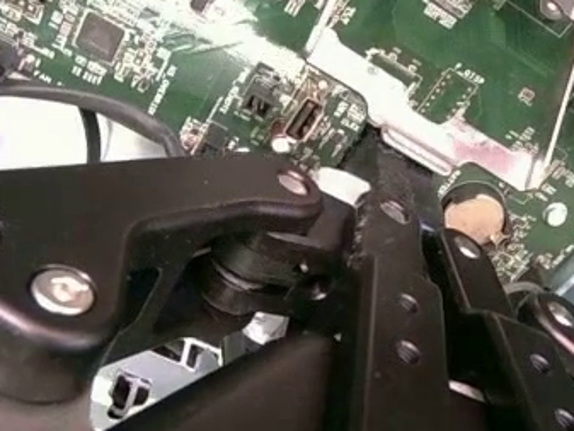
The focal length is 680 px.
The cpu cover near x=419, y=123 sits 19.6 cm from the camera.
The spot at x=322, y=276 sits 11.9 cm from the camera.
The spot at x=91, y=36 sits 19.0 cm from the camera.
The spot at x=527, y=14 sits 17.7 cm from the camera.
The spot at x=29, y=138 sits 22.4 cm from the camera.
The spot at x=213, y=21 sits 18.5 cm from the camera.
